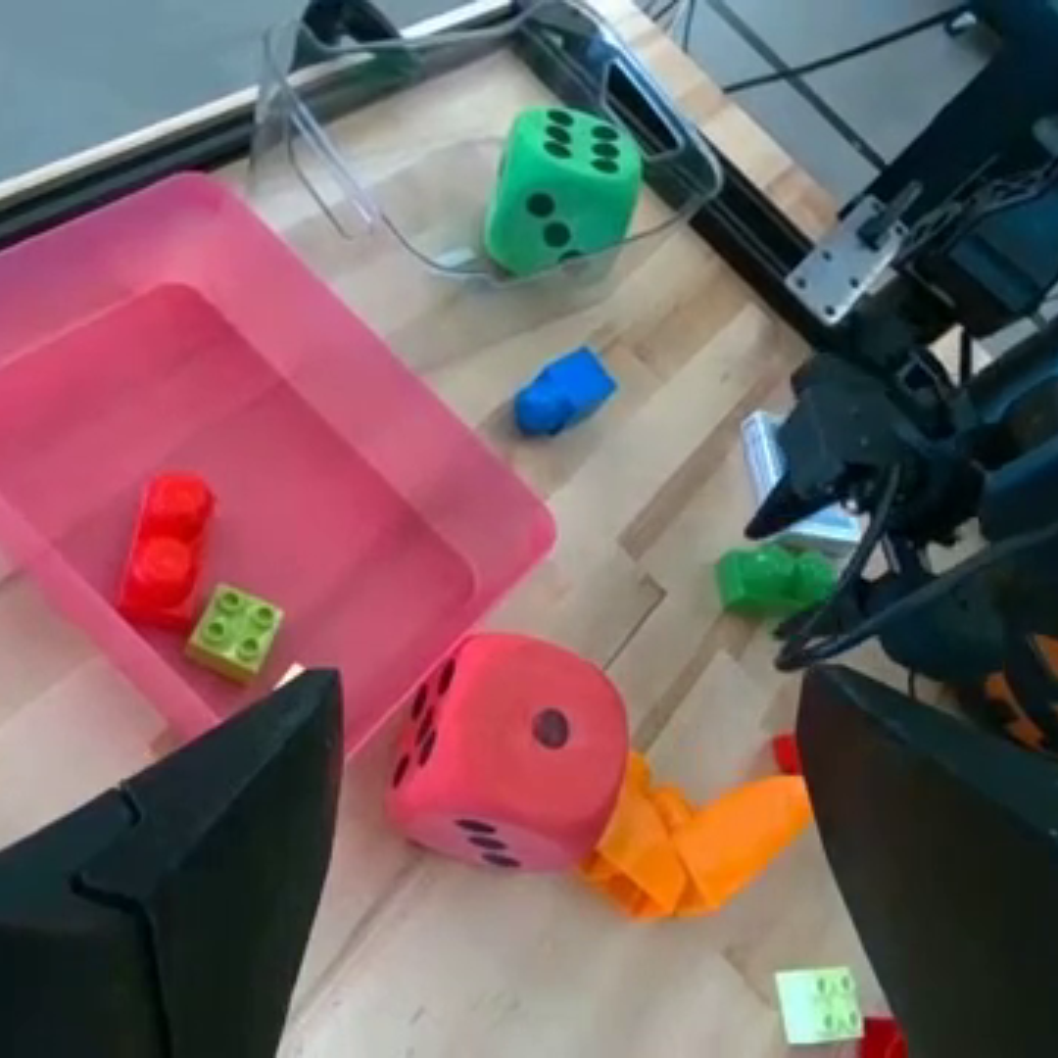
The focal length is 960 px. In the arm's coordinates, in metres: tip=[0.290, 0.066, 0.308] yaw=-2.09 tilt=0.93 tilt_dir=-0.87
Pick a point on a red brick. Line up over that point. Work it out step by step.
Red brick: at (166, 551)
Going straight down, the gripper lands at: (178, 956)
Error right in the picture ≈ -0.033 m
Error up in the picture ≈ 0.153 m
Picture right, in the arm's axes = (cos(yaw), sin(yaw)) = (cos(-2.09), sin(-2.09)) = (-0.496, -0.868)
Picture up, in the arm's axes = (-sin(yaw), cos(yaw)) = (0.868, -0.496)
Move = error right × picture right + error up × picture up = -0.033 × (-0.496, -0.868) + 0.153 × (0.868, -0.496) = (0.149, -0.047) m
Target = tip + move = (0.290, 0.066) + (0.149, -0.047) = (0.439, 0.019) m
Length of the move = √(0.149² + (-0.047)²) = 0.156 m
Lined up before moving (within 0.02 m)? 0.156 ≥ 0.02, so no
